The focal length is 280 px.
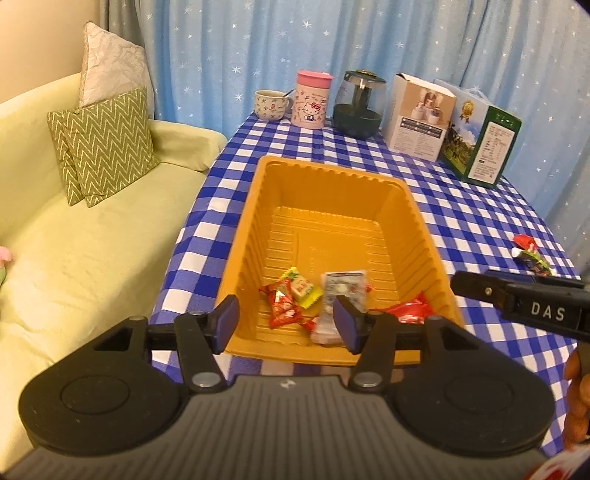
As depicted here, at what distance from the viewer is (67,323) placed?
0.502 m

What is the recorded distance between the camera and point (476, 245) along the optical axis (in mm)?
385

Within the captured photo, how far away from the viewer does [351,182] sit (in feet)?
1.205

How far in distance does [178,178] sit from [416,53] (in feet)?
3.171

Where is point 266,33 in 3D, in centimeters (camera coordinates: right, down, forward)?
(-7.5, -70.6, 78.3)

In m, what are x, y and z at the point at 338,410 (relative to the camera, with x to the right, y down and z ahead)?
(0.011, 0.038, 0.050)

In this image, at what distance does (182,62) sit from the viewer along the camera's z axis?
36.84 inches

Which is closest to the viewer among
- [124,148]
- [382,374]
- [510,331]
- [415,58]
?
[382,374]

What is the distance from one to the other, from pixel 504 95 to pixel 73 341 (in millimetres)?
1470

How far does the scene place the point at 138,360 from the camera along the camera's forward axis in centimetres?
6.1

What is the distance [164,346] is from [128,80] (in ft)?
3.901

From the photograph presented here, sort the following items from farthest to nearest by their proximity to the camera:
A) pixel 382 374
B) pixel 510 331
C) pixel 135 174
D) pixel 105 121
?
pixel 135 174 > pixel 105 121 > pixel 510 331 > pixel 382 374

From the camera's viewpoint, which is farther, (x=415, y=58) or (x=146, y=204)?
(x=146, y=204)

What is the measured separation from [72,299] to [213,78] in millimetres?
947

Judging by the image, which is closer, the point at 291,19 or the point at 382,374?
the point at 382,374

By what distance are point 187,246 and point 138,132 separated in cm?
86.3

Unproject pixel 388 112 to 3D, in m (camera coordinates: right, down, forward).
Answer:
(0.261, -0.312, 0.633)

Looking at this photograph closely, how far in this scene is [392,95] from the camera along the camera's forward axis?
59.2 centimetres

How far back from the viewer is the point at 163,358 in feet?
0.697

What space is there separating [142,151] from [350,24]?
0.894m

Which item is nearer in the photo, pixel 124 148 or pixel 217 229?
pixel 217 229

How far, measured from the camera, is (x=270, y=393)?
56 mm

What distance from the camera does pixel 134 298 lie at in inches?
26.21
